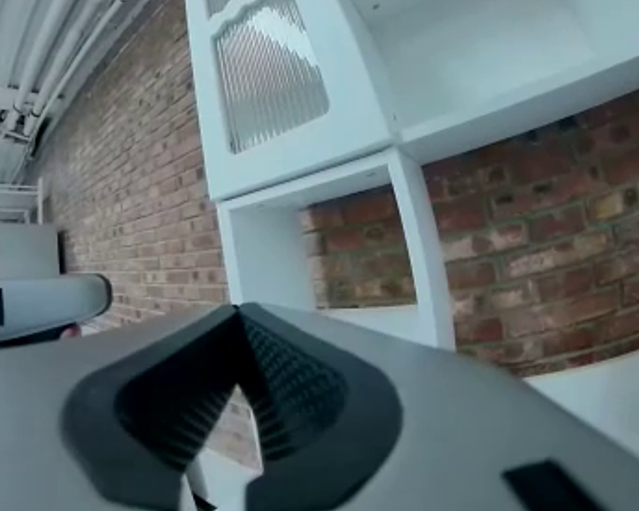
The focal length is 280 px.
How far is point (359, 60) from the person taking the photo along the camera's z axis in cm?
27.7

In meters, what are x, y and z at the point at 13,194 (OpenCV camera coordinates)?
(-2.872, -0.362, 1.645)

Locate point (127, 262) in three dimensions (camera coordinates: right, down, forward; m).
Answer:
(-0.900, 0.085, 1.162)

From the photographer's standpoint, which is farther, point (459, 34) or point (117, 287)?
point (117, 287)

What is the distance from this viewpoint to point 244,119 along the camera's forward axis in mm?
377

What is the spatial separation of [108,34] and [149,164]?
110.4cm

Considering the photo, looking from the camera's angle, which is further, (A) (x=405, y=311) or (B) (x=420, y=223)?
(A) (x=405, y=311)

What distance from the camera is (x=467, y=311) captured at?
0.600m

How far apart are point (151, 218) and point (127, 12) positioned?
127.7 cm

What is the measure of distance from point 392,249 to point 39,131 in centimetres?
368.0

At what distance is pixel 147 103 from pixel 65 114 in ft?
5.125

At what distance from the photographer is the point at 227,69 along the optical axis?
37.3 cm

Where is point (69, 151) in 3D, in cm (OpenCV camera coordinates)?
(-189.3, -69.0, 148.2)

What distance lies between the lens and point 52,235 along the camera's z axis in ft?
5.022

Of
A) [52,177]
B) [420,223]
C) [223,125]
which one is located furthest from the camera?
[52,177]

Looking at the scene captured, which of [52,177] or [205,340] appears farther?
[52,177]

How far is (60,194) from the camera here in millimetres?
1636

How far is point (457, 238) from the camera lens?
58.3cm

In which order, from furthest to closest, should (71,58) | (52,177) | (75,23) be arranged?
1. (52,177)
2. (71,58)
3. (75,23)

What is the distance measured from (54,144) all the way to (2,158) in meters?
1.541

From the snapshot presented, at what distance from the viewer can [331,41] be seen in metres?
0.286

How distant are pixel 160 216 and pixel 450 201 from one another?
3.248ft

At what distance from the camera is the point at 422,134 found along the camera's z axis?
288 mm
